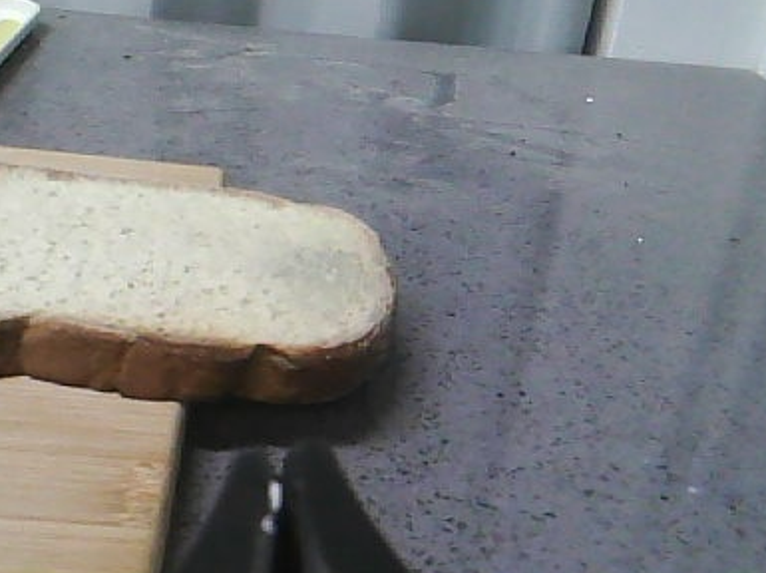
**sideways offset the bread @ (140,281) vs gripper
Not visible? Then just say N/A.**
About 4.1 cm to the left, I think.

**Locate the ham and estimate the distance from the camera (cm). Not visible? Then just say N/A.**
N/A

